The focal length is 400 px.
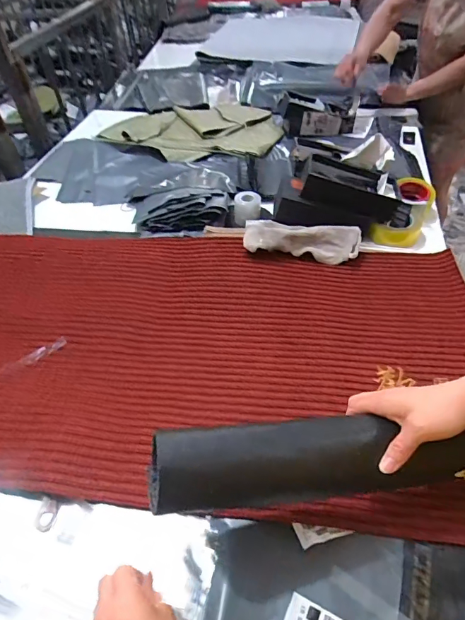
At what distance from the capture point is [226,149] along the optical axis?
1275 mm

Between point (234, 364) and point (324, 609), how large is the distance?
0.381 meters

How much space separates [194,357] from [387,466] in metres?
0.410

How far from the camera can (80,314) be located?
0.830 metres

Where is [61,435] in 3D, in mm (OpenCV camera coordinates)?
(-261, 192, 611)

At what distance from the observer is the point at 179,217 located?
1.035 metres

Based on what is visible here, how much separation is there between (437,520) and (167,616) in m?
0.366

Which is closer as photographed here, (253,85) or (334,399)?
(334,399)

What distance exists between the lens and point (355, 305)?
2.726 ft

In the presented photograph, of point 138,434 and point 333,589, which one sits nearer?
point 333,589

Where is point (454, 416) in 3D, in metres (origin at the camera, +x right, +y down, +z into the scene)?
(0.223, 0.107, 0.404)

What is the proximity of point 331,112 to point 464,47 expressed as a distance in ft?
1.669

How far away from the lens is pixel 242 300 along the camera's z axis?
834 mm

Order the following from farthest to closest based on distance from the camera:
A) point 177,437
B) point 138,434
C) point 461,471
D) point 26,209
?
1. point 26,209
2. point 138,434
3. point 461,471
4. point 177,437

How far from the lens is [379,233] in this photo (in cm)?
95.4

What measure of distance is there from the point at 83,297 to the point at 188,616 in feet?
2.027

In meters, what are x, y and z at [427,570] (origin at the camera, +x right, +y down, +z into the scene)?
(0.241, 0.321, 0.494)

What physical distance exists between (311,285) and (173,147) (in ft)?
2.411

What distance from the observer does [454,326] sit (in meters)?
0.767

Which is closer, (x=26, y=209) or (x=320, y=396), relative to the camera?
(x=320, y=396)

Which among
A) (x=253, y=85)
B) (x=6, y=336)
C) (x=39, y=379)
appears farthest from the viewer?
(x=253, y=85)

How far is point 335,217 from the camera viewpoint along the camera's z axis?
961 millimetres

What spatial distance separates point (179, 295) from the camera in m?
0.854
